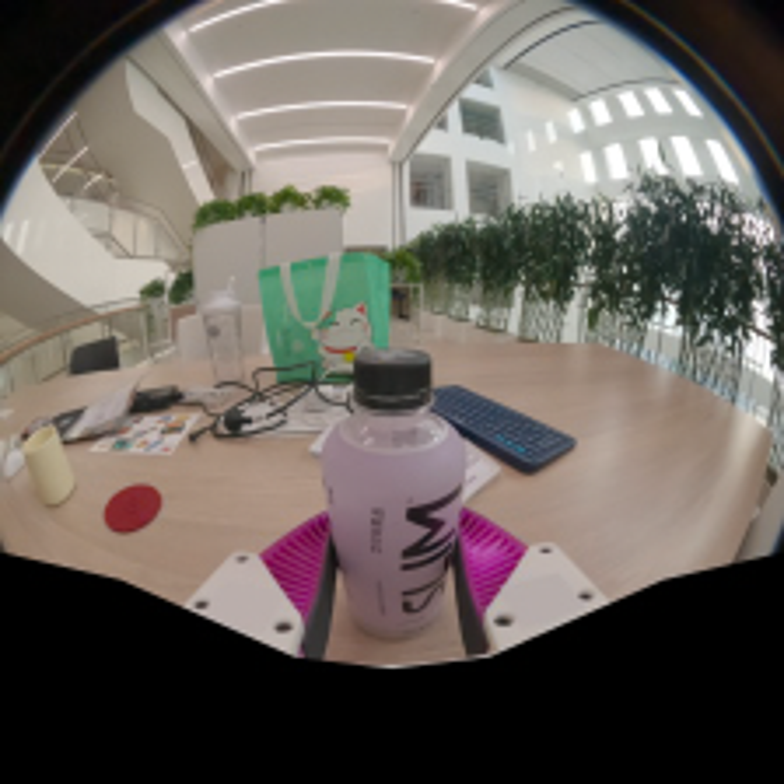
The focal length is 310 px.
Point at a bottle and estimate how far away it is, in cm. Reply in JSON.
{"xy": [393, 470], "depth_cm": 9.1}
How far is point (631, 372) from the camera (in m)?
0.747
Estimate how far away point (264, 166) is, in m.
5.279
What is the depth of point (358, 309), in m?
0.576
